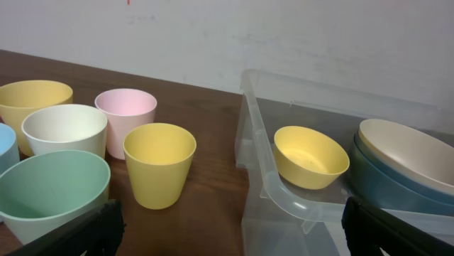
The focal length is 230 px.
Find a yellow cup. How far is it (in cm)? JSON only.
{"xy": [159, 144], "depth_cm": 29.2}
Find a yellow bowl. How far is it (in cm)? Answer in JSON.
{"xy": [311, 157], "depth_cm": 40.9}
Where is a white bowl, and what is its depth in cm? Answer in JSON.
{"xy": [65, 127], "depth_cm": 27.9}
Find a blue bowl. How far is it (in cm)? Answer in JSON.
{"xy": [377, 188], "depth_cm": 32.0}
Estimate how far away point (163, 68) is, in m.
0.584
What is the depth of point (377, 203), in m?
0.328
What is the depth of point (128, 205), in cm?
27.4
